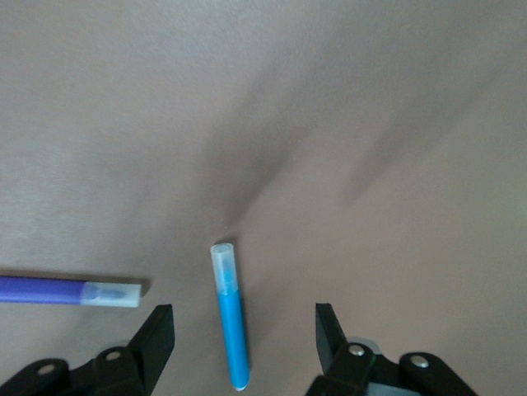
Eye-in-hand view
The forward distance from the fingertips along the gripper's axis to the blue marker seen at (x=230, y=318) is 6.5 centimetres.
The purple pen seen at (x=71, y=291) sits 11.8 centimetres from the gripper's fingertips.
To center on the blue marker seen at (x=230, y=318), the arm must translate left.
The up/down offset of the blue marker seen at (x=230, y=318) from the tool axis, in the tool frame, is 3.5 centimetres down.
